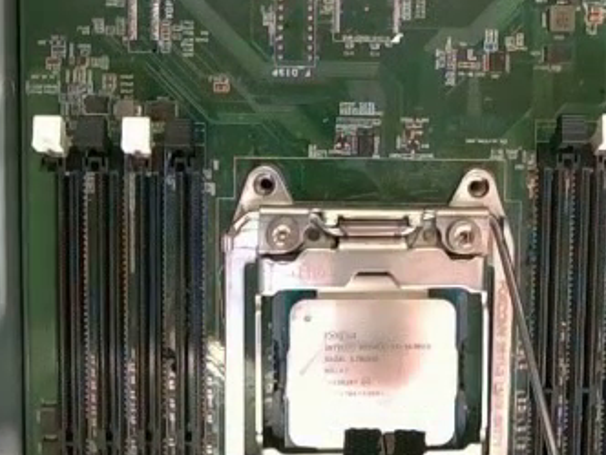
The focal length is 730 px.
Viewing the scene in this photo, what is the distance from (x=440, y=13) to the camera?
184mm

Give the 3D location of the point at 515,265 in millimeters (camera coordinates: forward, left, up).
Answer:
(191, -57, -10)

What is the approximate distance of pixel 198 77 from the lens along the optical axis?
186 mm

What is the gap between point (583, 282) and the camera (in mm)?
189

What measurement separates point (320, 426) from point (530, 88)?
0.10 meters

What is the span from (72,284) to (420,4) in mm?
115

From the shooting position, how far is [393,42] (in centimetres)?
18.5

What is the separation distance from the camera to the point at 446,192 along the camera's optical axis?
189mm

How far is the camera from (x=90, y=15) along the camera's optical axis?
0.606ft

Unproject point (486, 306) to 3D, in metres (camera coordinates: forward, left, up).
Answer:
(0.189, -0.048, -0.020)

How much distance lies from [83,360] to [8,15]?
9.0 centimetres

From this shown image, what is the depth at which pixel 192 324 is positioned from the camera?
192mm

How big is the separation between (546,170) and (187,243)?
0.09m

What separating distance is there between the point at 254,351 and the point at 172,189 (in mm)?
47

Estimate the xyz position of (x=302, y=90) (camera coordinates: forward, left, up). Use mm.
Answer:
(186, 0, 36)

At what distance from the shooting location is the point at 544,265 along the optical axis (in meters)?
0.19

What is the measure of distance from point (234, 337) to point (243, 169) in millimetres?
44

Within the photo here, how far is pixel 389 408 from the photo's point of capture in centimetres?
18.8
